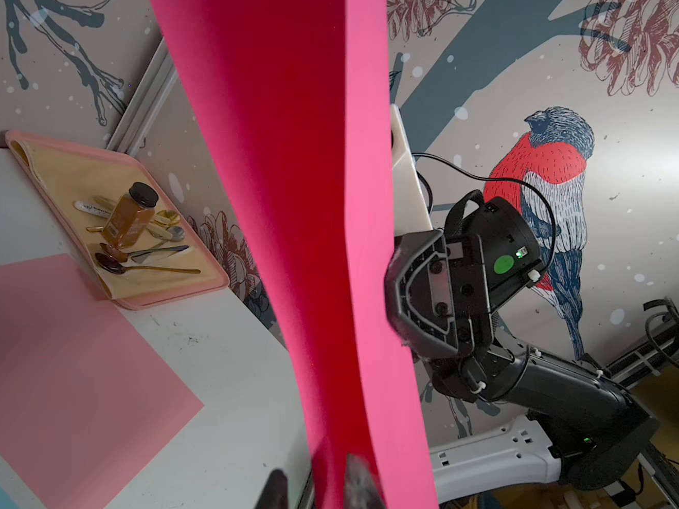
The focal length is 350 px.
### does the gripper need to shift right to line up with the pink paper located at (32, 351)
nope

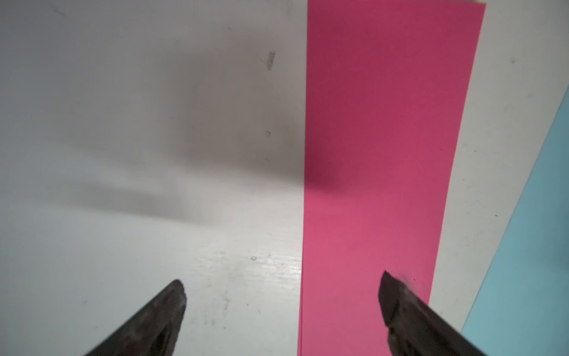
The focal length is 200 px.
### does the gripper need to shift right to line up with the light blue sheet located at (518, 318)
yep

